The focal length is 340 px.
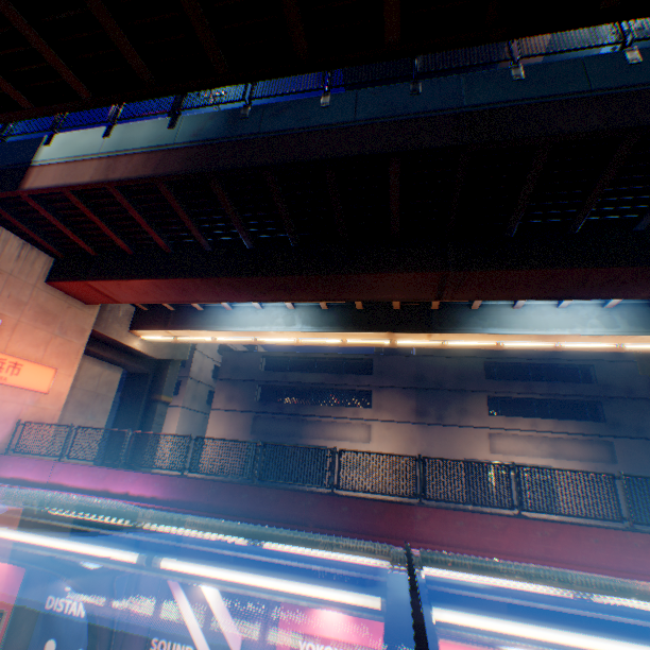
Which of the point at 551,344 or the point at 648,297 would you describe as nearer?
the point at 648,297

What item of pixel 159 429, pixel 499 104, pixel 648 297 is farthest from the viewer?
pixel 159 429

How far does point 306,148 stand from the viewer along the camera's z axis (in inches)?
365

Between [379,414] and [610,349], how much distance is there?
18.0m

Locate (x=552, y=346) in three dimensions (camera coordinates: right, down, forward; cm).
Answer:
(1062, 100, 1600)

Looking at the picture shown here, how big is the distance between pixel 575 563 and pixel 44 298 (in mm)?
19885

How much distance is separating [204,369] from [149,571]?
36.3m

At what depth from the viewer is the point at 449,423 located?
28.9 meters

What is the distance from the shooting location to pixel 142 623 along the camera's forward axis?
369 inches

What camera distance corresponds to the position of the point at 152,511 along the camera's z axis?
650 cm

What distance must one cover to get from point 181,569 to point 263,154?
950 cm

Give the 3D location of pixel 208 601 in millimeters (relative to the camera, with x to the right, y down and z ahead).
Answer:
(-3124, 7416, 9152)

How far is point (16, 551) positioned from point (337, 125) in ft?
39.1

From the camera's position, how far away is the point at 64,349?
15.0 metres

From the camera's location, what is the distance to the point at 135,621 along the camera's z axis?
9.44m

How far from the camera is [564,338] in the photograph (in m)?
14.9

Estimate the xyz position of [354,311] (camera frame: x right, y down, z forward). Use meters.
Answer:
(1.44, -0.67, 16.89)

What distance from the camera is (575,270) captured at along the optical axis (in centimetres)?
1014

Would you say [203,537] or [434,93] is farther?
[434,93]

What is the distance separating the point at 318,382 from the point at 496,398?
51.7 ft

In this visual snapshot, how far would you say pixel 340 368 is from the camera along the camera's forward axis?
33691 mm

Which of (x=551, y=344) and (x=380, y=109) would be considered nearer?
(x=380, y=109)

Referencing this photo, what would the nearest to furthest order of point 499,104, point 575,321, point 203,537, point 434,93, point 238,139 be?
point 203,537 → point 499,104 → point 434,93 → point 238,139 → point 575,321
